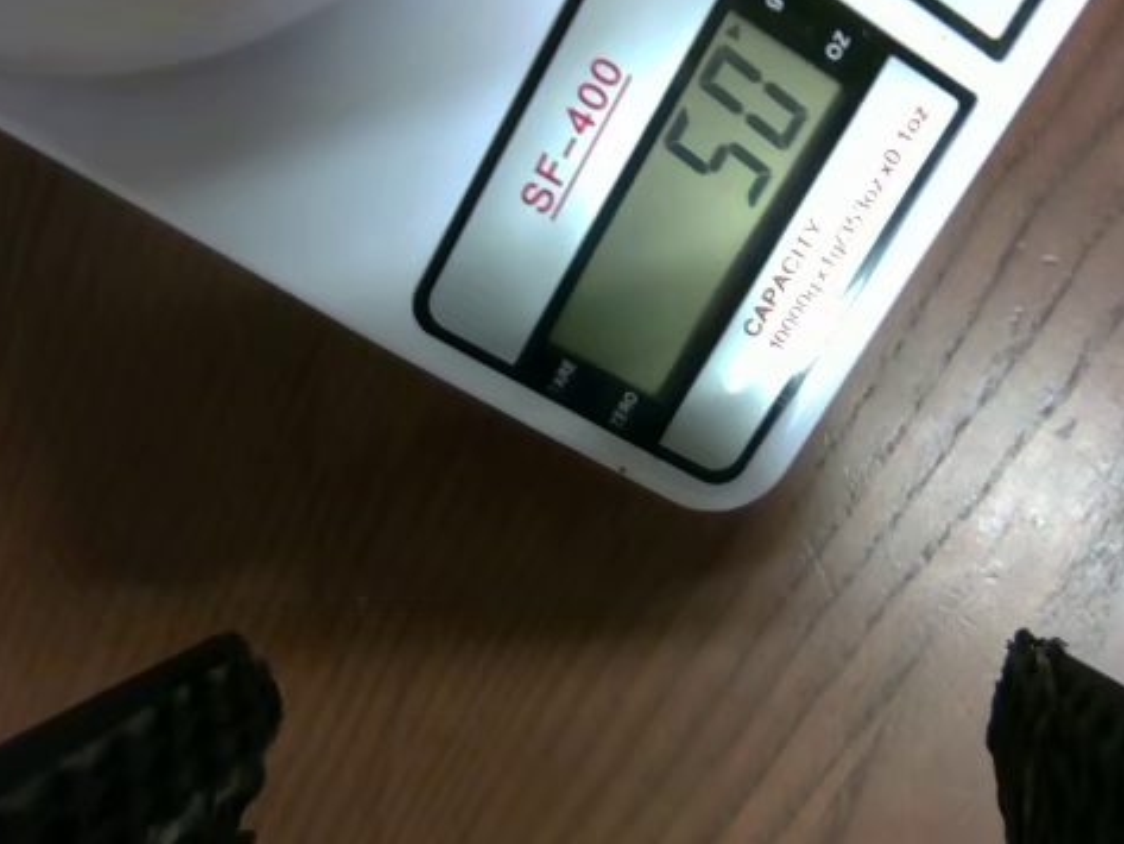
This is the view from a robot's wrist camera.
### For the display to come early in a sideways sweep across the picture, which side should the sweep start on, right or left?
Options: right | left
right

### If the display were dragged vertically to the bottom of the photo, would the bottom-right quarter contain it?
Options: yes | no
yes

